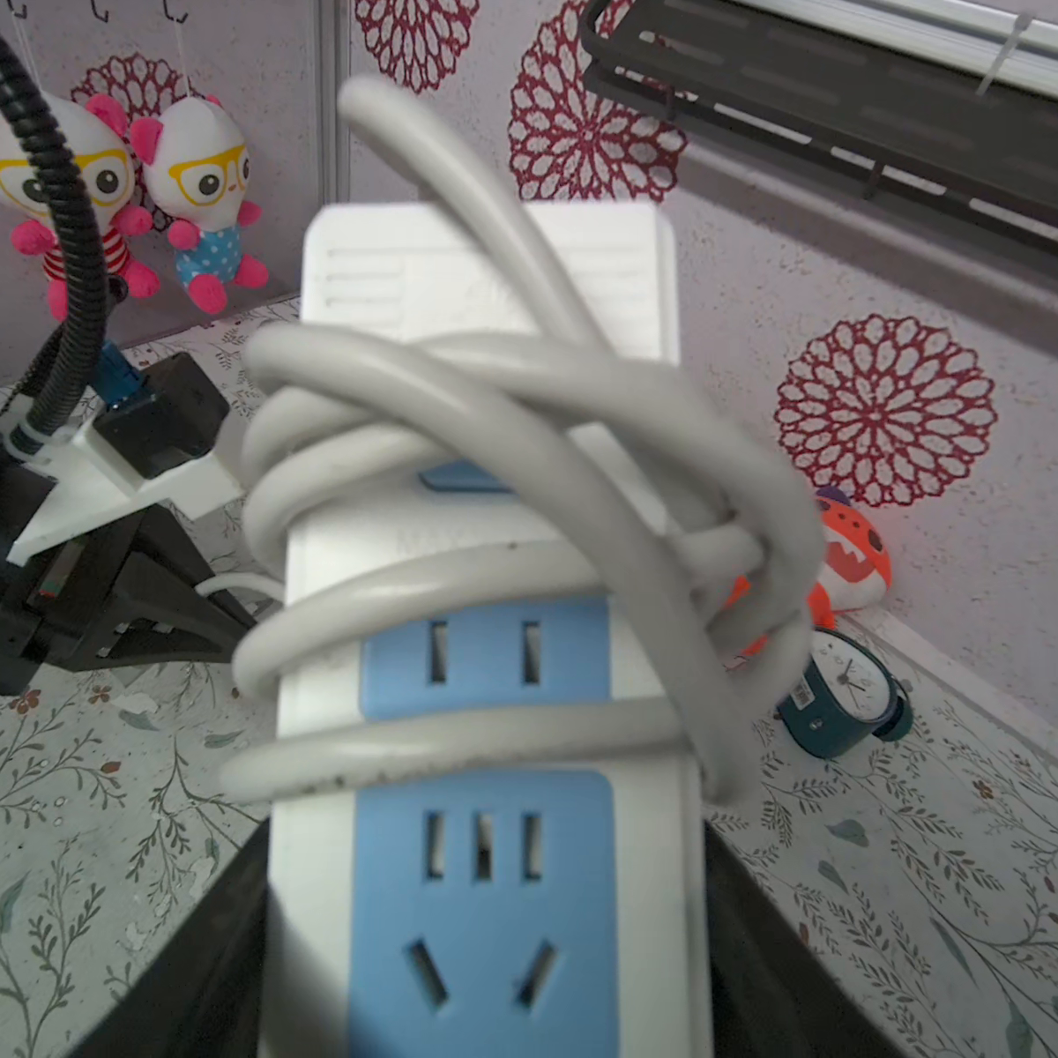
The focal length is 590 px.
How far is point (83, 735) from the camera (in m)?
0.406
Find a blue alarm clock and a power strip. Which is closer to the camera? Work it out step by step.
Blue alarm clock: at (847, 703), depth ≈ 46.6 cm
Power strip: at (488, 905), depth ≈ 7.1 cm
Compare the depths: 7.1 < 46.6
Answer: power strip
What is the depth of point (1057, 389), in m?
0.456
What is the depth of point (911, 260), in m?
0.482
